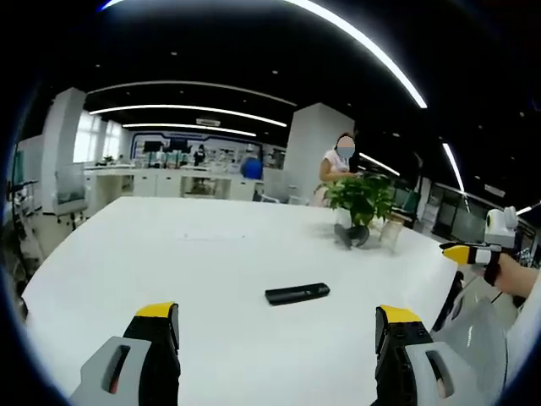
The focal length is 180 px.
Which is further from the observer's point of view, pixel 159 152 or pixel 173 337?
pixel 159 152

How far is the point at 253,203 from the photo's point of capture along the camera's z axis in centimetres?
116.8

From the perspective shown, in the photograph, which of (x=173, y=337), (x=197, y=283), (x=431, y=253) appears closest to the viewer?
(x=173, y=337)

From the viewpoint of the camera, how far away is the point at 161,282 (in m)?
0.302

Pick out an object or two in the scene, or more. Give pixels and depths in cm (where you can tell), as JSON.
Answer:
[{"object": "green potted plant", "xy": [362, 199], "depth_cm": 70.5}, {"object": "black remote control", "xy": [297, 293], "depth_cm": 35.6}, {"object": "big white table", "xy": [169, 262], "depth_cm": 37.9}, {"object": "clear jar", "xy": [391, 231]}, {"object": "person", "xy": [336, 166], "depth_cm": 153.4}]

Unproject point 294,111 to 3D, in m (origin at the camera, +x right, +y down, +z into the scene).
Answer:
(0.310, -2.302, 3.353)

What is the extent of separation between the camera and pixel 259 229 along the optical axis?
28.85 inches

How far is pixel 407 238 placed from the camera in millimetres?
1008

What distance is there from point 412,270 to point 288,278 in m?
0.537

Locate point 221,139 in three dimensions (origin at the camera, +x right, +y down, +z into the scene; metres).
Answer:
(-1.608, -2.153, 4.348)

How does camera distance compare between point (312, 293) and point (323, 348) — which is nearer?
point (323, 348)

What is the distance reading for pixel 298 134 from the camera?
125.17 inches

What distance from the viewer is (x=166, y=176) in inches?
79.37

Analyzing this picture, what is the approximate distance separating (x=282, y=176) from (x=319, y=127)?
4.404 feet

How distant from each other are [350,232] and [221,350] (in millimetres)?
694

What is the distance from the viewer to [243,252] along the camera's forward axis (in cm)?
52.1

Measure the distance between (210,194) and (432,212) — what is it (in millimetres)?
5594

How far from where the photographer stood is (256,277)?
410 mm
